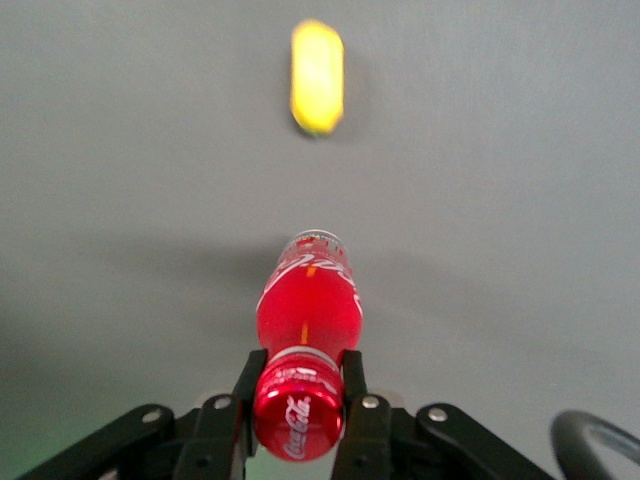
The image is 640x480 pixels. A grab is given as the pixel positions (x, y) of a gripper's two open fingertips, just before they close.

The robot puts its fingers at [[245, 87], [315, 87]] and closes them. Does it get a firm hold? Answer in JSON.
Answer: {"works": false, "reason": "finger_hits_object"}

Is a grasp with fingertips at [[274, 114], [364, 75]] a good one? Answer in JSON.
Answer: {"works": true}

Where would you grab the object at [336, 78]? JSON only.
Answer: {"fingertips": [[281, 87], [354, 86]]}

